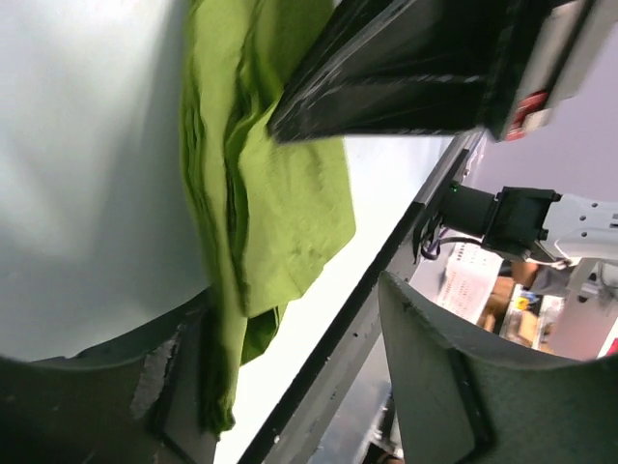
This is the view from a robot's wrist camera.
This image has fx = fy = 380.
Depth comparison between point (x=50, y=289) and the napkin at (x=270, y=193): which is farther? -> napkin at (x=270, y=193)
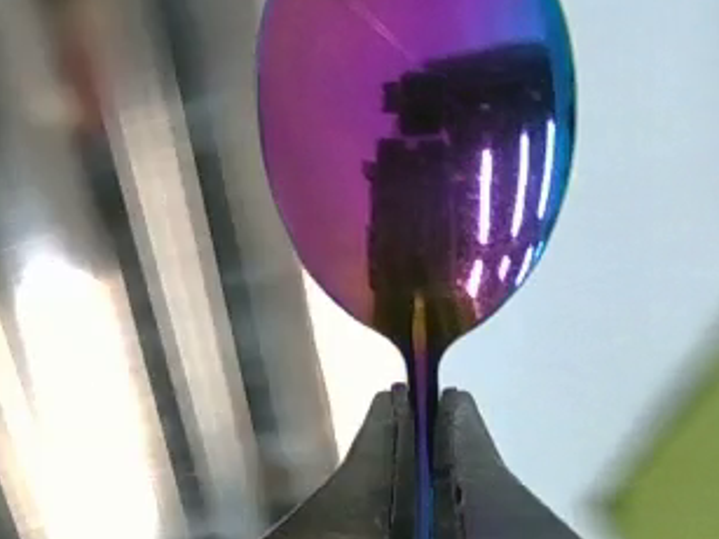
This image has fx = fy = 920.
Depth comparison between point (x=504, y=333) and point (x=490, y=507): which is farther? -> point (x=504, y=333)
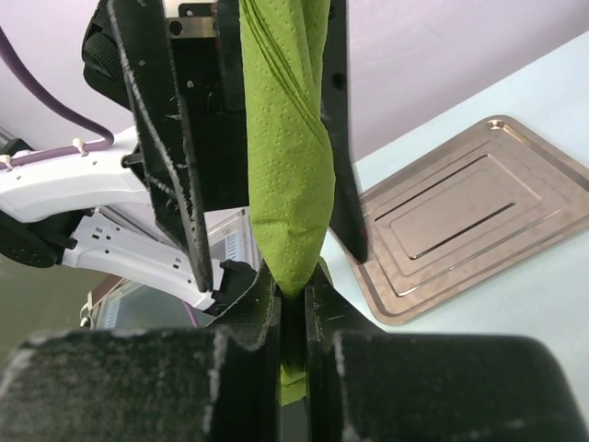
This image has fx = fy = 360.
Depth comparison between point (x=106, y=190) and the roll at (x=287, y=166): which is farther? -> point (x=106, y=190)
